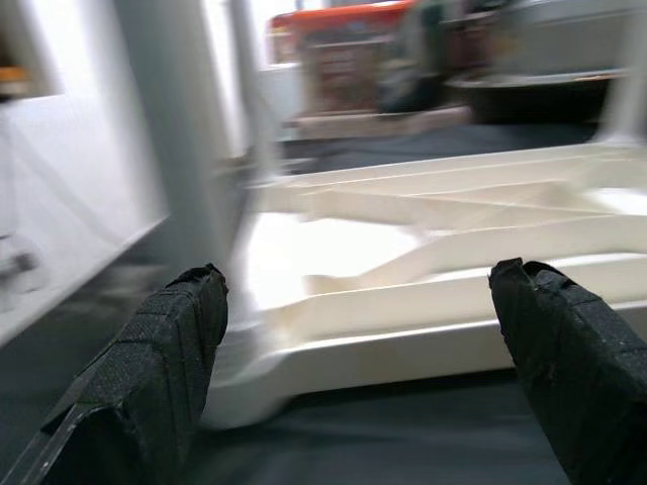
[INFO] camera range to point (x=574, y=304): 3 in
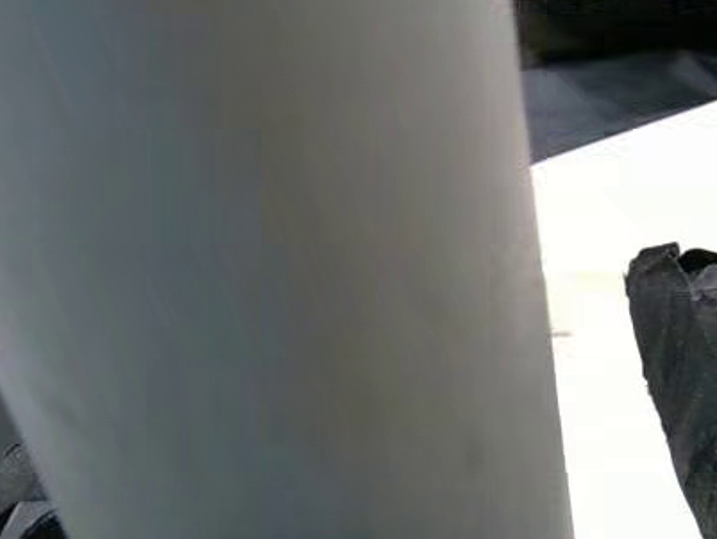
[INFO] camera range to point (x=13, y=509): 3 in
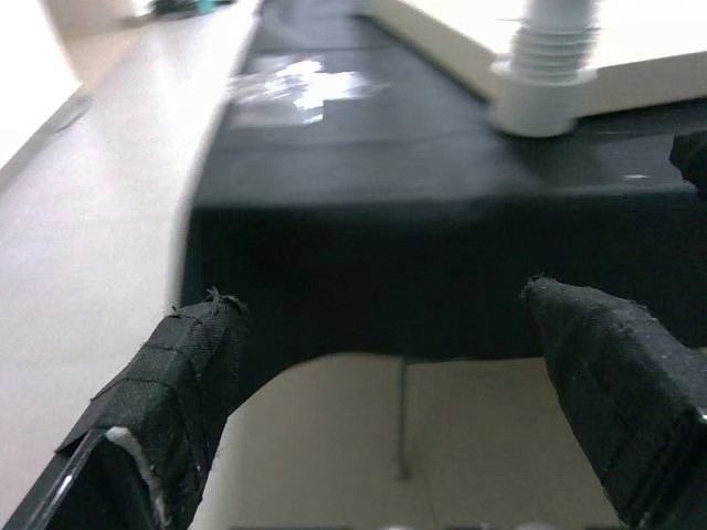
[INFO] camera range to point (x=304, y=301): 10 in
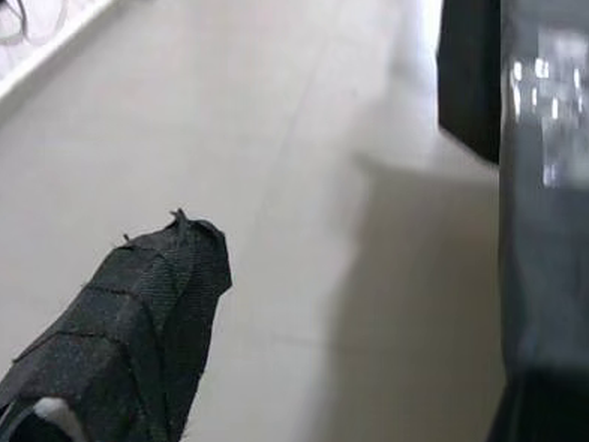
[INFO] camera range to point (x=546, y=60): 14 in
